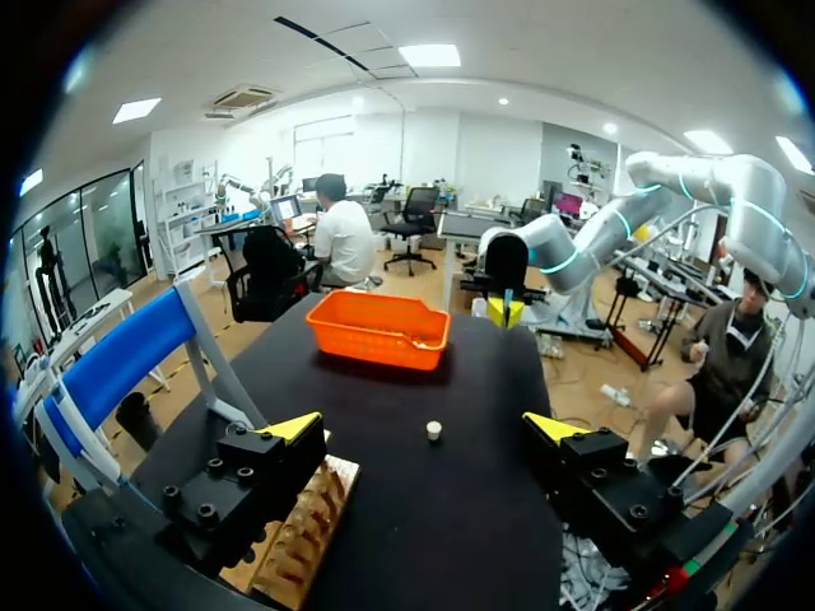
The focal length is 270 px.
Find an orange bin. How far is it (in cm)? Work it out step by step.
Position in the image: (354, 317)
Edge pixels: (307, 316), (447, 339)
Apparent span = √((447 - 307)² + (339 - 316)²) = 142 px
True span ≈ 32.2 cm
Distance = focal length · true span / apparent span = 270 · 32.2 / 142 = 61.2 cm
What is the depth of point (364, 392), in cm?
48.5
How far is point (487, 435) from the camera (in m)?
0.41
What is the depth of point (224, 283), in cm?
260.7
